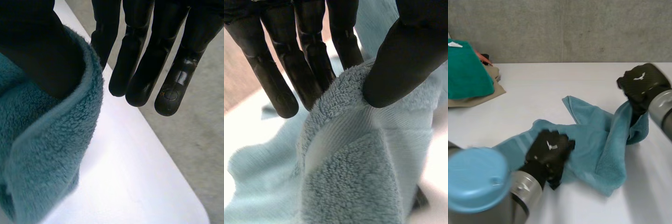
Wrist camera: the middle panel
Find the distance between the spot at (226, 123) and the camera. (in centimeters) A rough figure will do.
Around 60 cm.
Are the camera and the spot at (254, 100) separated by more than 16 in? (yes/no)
Yes.
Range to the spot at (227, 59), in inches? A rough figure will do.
I'd estimate 26 in.
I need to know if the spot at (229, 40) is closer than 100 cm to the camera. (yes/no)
Yes.
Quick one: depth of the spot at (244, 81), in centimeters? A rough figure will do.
The depth is 70 cm.
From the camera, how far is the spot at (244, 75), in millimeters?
702 mm.
